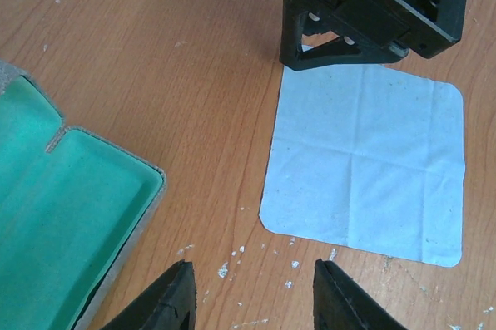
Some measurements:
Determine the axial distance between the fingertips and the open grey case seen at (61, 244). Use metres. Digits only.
0.072
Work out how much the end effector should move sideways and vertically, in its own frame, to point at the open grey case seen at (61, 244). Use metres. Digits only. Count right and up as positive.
(-0.108, -0.046)
